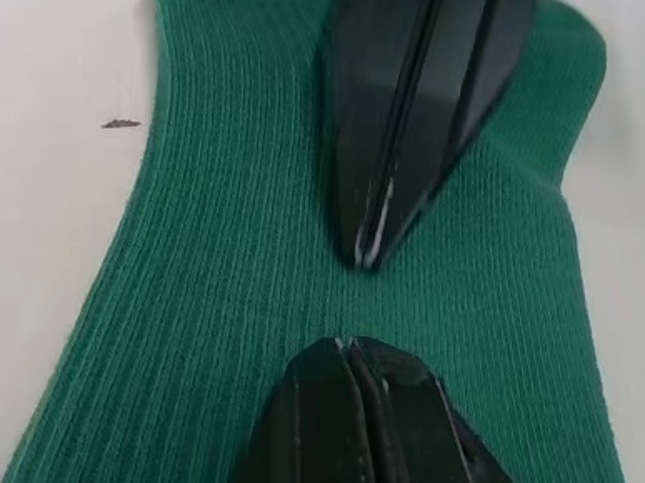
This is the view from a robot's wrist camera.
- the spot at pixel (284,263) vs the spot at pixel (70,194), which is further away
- the spot at pixel (70,194)
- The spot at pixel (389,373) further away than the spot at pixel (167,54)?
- no
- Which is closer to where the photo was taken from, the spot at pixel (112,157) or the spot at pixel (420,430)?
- the spot at pixel (420,430)
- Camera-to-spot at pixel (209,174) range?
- approximately 117 mm
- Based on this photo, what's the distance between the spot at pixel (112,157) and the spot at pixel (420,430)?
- approximately 100 mm
